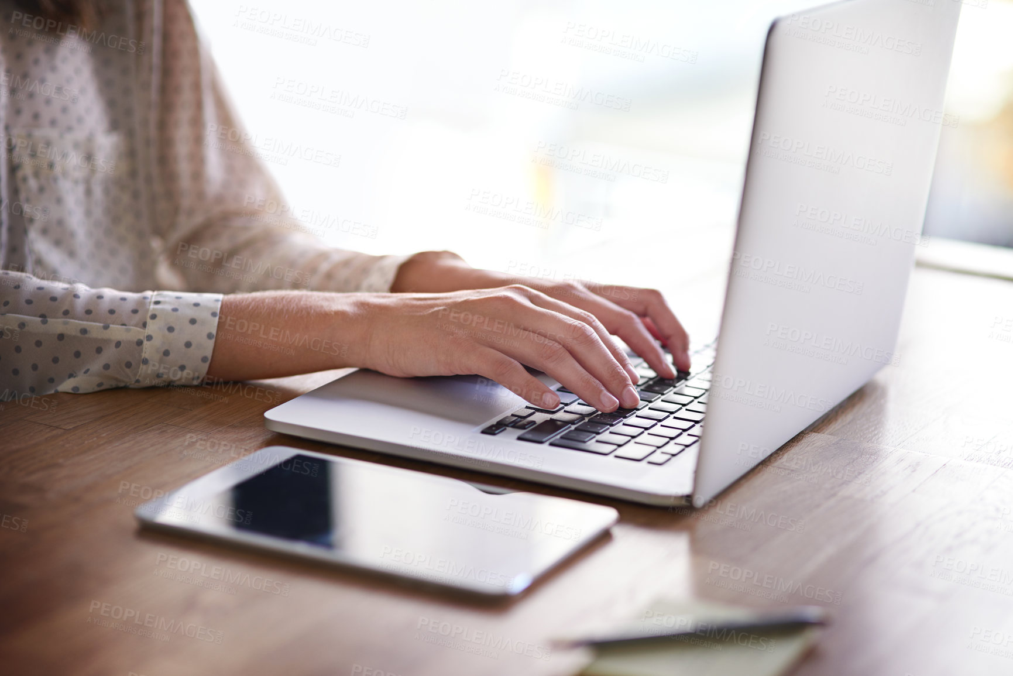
Given the pen at column 710, row 628 and the laptop keyboard at column 626, row 426, return the one farther from the camera.
1: the laptop keyboard 2: the pen
=> 1
Estimate the actual length of the tablet at column 382, row 519.
1: 12.5 centimeters 2: 22.6 centimeters 3: 6.9 centimeters
=> 2
Seen from the camera, which is farther off, the tablet at column 382, row 519 or the shirt cuff at column 178, row 339?
1: the tablet 2: the shirt cuff
=> 2
